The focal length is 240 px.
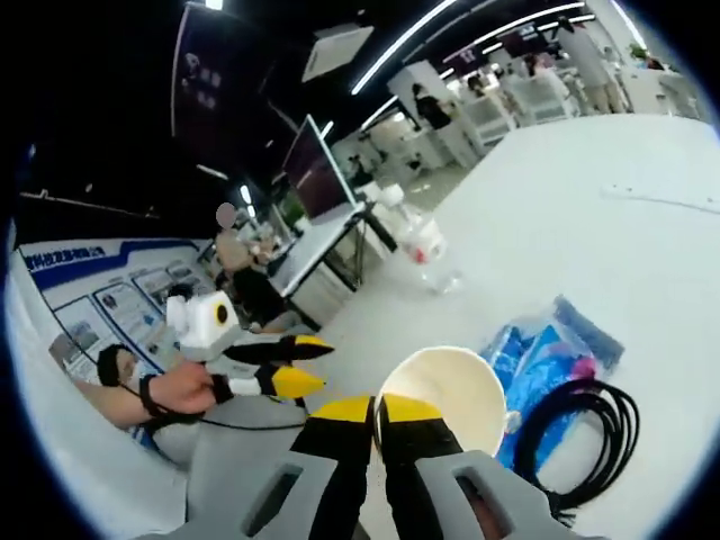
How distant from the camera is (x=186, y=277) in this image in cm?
292.8

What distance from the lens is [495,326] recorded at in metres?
0.253

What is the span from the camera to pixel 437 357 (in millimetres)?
109

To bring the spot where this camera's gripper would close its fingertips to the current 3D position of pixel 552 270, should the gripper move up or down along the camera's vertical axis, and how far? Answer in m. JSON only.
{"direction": "up", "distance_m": 0.068}

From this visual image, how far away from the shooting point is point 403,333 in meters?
0.355

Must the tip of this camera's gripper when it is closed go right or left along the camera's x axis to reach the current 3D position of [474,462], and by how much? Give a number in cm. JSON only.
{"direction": "right", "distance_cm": 1.7}

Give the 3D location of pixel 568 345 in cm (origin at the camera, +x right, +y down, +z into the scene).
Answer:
(16.6, 5.5, 14.4)

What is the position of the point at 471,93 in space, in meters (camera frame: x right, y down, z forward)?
(1.099, -2.036, 1.829)

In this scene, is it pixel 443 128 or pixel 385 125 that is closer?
pixel 443 128

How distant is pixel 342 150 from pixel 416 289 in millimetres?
4855

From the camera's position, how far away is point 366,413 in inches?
3.23

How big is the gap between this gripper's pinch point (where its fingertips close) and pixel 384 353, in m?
0.228

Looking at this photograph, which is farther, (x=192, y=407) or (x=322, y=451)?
(x=192, y=407)

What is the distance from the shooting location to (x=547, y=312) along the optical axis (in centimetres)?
21.2

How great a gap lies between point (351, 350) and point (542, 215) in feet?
1.352

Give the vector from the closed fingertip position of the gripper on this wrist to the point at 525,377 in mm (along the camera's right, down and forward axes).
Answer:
(118, 26, 28)

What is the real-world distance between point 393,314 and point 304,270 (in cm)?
19.6

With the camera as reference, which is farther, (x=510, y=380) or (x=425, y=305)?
(x=425, y=305)

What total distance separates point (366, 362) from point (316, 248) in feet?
0.877

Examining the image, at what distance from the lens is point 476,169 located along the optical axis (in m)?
0.670

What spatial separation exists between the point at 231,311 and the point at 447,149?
3.979m

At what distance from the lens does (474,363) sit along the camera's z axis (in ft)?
0.354

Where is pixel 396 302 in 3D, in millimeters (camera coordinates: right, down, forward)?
(46, 39, 428)

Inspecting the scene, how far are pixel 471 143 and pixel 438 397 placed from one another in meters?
3.564

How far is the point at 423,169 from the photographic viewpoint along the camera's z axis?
3943 mm

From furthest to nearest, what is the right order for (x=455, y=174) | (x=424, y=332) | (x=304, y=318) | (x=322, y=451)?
(x=455, y=174), (x=304, y=318), (x=424, y=332), (x=322, y=451)

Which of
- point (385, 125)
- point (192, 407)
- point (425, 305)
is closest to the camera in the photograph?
point (192, 407)
